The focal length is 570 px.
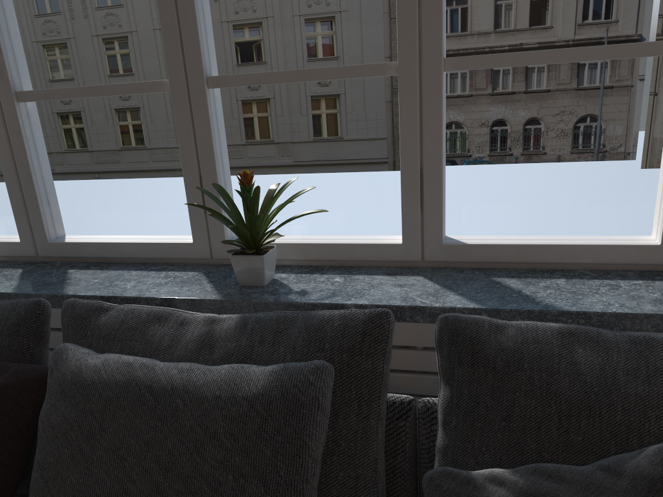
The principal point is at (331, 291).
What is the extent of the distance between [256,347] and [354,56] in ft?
187

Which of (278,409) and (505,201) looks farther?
(505,201)

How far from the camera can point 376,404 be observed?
3.91ft

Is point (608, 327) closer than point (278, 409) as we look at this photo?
No

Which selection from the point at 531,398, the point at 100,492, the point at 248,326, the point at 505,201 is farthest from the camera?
the point at 505,201

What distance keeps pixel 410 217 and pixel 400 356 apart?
0.43 m

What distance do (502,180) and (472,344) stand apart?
5083 centimetres

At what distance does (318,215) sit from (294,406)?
48788mm

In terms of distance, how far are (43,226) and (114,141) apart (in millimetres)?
62835

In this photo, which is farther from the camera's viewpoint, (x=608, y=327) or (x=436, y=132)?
(x=436, y=132)

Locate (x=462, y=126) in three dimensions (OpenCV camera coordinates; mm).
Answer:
(12188, -15348, 53225)

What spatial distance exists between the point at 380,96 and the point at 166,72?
21.5 metres

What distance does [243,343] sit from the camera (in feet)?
4.11

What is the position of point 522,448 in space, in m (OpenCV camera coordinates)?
(0.35, 0.29, 1.05)

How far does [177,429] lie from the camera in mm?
1126

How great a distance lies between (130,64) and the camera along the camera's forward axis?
56.9 meters

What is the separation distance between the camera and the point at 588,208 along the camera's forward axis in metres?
42.0

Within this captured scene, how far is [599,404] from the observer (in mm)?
1025

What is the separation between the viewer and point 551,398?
3.44 ft

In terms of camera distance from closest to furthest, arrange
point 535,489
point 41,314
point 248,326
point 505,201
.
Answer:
point 535,489 < point 248,326 < point 41,314 < point 505,201

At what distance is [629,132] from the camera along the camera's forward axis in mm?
47044

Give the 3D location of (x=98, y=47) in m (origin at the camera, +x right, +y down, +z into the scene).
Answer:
(-23.00, -24.05, 56.42)

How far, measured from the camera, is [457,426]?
3.67ft
